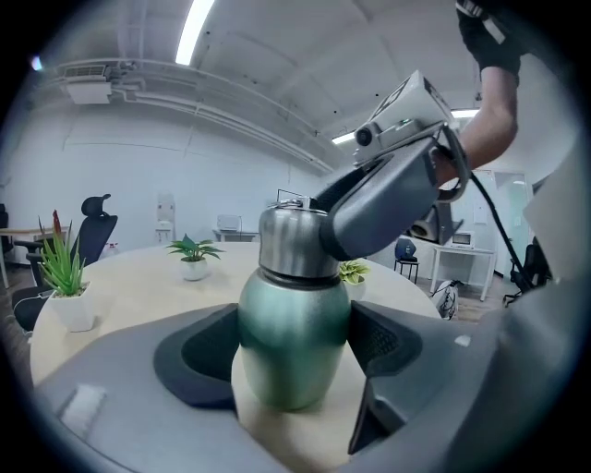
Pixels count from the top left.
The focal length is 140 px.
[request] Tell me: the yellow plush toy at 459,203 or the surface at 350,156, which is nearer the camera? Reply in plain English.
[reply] I don't see a yellow plush toy.
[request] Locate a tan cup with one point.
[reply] I can't spot any tan cup.
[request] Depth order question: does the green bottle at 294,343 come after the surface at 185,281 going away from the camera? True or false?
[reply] false
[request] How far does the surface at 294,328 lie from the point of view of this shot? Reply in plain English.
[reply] The distance between the lens and the surface at 294,328 is 0.08 meters.
